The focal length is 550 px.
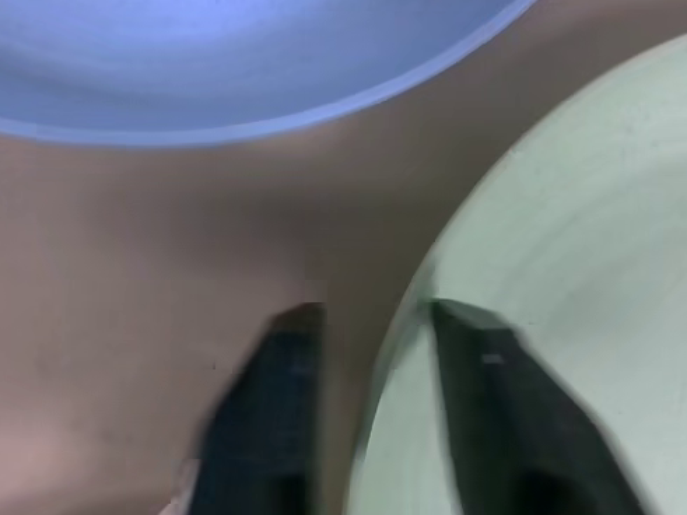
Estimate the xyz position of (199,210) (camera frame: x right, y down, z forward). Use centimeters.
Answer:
(-2.9, -0.9, 10.9)

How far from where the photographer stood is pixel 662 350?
0.446ft

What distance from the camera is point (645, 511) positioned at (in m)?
0.067

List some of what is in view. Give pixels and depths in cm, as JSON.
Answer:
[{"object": "green plate", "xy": [586, 342], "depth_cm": 12.8}]

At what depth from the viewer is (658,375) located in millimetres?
135

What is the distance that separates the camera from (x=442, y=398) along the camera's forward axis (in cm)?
9.2

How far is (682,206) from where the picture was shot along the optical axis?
134 mm

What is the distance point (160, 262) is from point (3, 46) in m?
0.048

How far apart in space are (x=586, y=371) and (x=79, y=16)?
129 millimetres

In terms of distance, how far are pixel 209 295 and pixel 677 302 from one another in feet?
0.358

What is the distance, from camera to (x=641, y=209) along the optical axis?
0.130 m

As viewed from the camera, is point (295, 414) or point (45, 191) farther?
point (45, 191)

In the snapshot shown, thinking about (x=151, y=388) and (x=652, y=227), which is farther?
(x=652, y=227)

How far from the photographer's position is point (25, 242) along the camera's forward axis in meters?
0.101

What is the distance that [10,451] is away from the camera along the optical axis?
10.1cm

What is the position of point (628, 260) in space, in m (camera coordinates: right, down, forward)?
(0.065, 0.001, 0.131)
